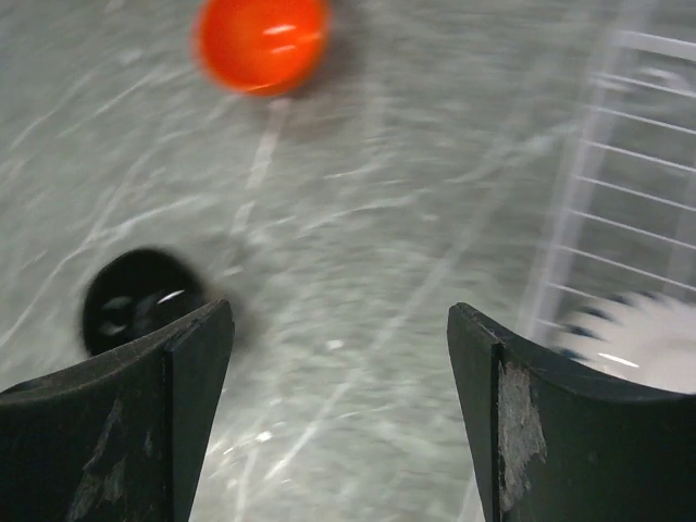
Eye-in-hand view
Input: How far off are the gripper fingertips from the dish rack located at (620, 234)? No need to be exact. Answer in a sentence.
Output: I estimate 0.28 m.
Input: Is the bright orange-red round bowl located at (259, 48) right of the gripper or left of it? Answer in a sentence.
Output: The answer is left.
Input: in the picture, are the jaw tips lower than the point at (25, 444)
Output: No.
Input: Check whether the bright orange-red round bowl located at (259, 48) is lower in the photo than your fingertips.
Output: No.
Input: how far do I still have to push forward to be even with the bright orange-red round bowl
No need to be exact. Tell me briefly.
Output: Approx. 0.31 m.
